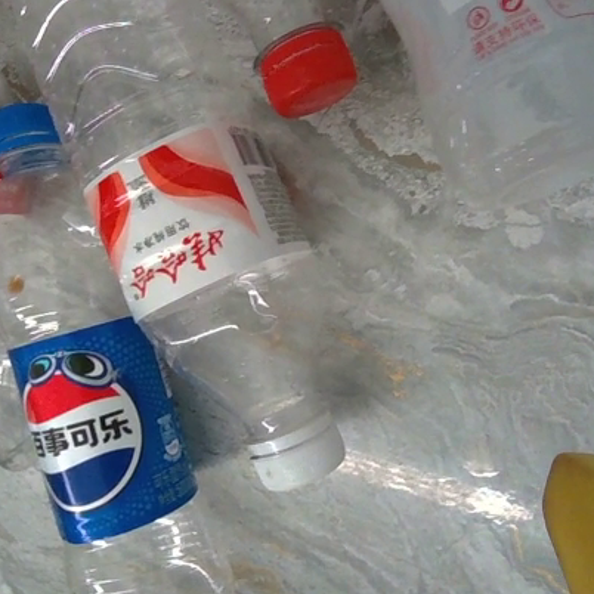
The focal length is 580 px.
Question: For the shortest reach from an image edge to the blue cap at pixel (16, 124), should the arm enter from the right or left edge?
a) left b) right
Answer: a

Question: In pixel coordinates, is x of the blue-labelled bottle at pixel (142, 560) minus x of the blue cap at pixel (16, 124) negative or positive?
a) positive b) negative
Answer: a

Question: If this photo were printed on thin paper and held up to a light, would the blue-labelled bottle at pixel (142, 560) look to the left or right of the red cap at pixel (309, 73) when seen from the back?
a) right b) left
Answer: a

